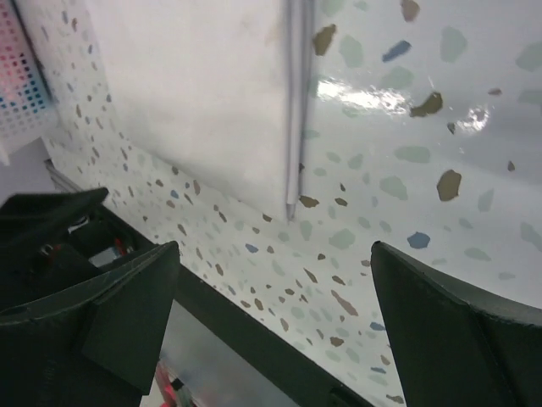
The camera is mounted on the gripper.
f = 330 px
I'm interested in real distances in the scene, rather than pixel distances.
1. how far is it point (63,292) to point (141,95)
I'd say 29.4 centimeters.
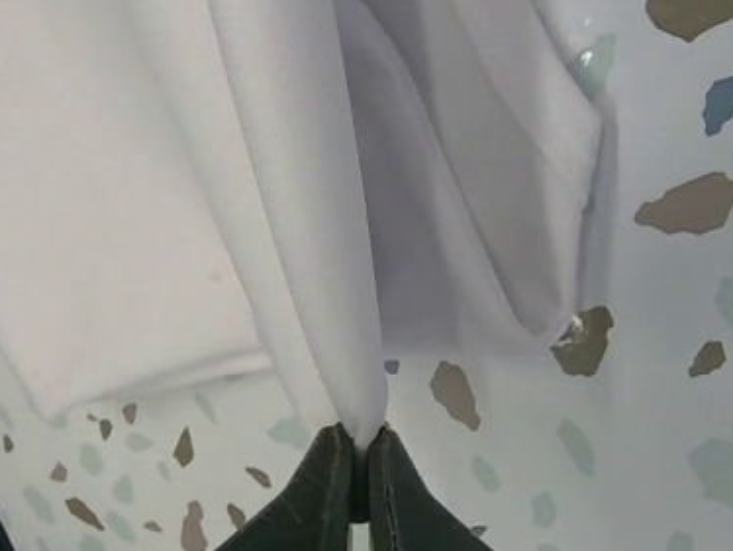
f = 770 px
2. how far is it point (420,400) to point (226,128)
I'd say 9.0 centimeters.
